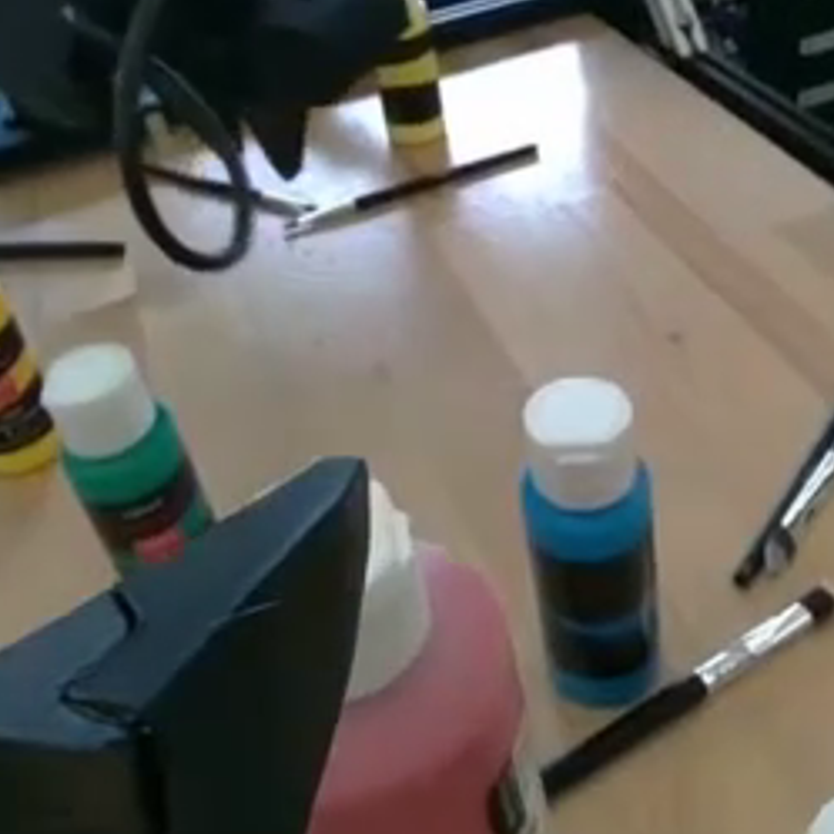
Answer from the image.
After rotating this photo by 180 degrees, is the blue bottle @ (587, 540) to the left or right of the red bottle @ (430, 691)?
Left
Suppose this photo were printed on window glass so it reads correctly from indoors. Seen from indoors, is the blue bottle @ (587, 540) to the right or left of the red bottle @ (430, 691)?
Right
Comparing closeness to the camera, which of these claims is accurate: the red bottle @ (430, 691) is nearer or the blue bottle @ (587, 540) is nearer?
The red bottle is nearer
